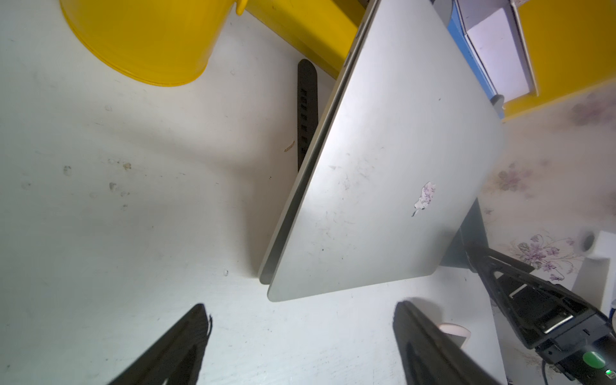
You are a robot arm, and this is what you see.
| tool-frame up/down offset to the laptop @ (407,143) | 1.6 inches up. |
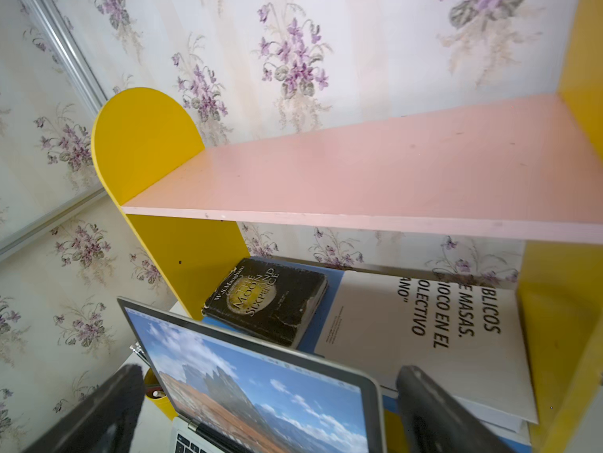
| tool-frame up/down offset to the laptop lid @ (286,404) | 5.3 inches down. |
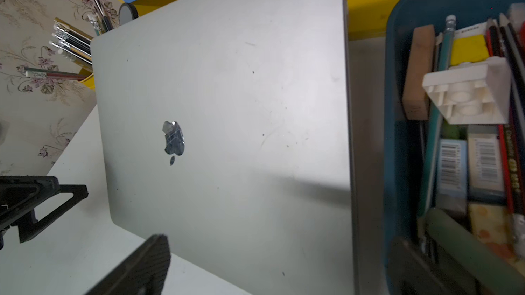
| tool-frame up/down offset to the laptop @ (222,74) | 1.5 inches up. |
